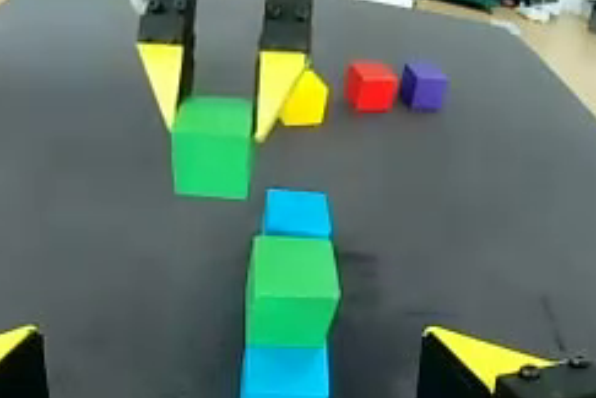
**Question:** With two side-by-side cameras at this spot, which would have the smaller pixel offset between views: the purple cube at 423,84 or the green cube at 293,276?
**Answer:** The purple cube

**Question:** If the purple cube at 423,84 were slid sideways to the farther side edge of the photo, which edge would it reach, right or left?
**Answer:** Left

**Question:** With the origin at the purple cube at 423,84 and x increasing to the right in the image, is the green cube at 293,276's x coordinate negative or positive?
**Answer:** Negative

